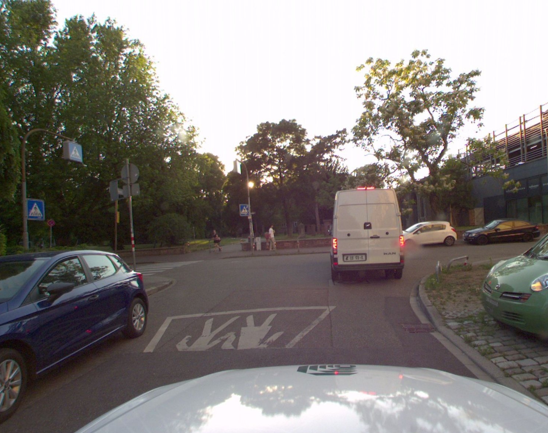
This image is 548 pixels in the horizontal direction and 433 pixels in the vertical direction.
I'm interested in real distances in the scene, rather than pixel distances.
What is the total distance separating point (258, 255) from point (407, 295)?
16023 millimetres

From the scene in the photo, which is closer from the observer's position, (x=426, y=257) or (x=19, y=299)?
(x=19, y=299)

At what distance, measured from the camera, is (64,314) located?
4.20 meters

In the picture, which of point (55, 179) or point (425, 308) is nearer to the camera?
point (425, 308)

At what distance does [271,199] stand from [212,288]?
107 ft

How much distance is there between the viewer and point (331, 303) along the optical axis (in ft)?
24.3

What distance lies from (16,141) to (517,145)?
39599mm

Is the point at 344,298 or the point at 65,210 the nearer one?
the point at 344,298

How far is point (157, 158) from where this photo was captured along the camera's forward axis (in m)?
29.8

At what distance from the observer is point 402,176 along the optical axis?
22.9 meters

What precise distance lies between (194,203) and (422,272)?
103ft

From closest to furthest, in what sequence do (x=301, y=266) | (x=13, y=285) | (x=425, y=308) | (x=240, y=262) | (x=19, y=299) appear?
(x=19, y=299), (x=13, y=285), (x=425, y=308), (x=301, y=266), (x=240, y=262)

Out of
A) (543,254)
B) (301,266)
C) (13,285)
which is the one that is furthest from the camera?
(301,266)

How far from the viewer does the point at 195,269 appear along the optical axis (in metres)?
17.3

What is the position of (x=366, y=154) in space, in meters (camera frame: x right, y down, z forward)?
(6.54, -4.27, 24.47)

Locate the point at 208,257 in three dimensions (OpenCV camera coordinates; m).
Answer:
(-4.32, 2.76, 25.12)

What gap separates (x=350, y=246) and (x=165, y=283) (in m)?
6.19

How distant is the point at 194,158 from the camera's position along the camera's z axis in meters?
34.9

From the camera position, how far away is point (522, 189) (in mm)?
28261

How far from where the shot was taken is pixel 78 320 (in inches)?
180

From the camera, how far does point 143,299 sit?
20.4 feet

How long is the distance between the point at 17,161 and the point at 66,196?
24833 millimetres

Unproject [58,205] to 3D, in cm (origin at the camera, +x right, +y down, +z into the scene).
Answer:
(-1582, -73, 2925)
